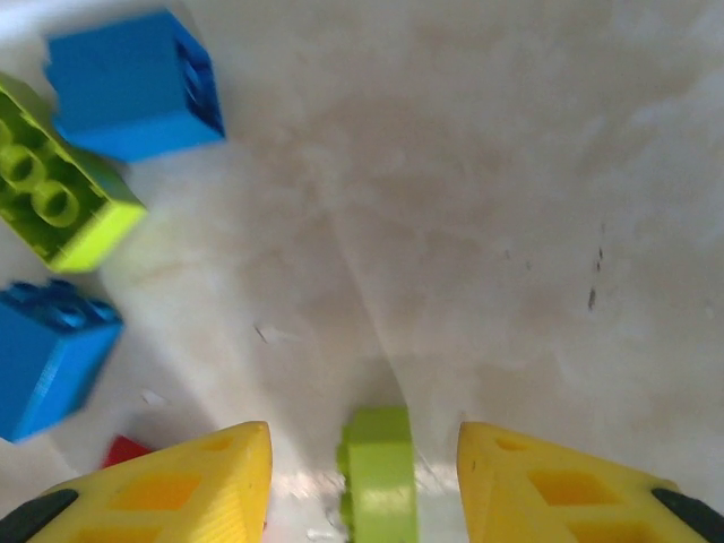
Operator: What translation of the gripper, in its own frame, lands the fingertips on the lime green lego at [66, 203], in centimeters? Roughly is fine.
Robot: Left: 10 cm, up: 3 cm, forward: 7 cm.
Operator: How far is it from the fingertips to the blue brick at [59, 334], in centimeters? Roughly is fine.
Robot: 10 cm.
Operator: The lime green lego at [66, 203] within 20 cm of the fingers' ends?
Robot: Yes.
